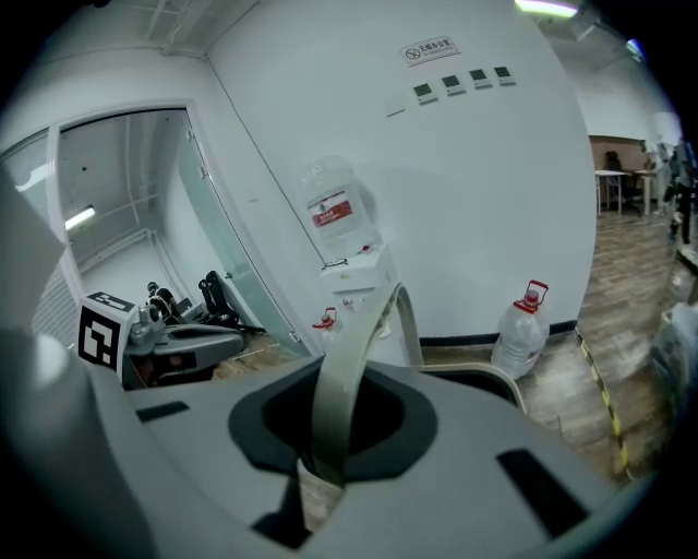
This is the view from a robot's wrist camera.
Of pixel x=239, y=246 and the grey strap at pixel x=347, y=382, the camera is farther from pixel x=239, y=246.
Measured in 3D, the distance from the grey strap at pixel x=347, y=382 to pixel x=251, y=234 is 109.8 centimetres.
The depth of pixel x=228, y=157 is 76.7 centimetres.
The z-distance from the camera to pixel x=351, y=214 is 65.2 centimetres.
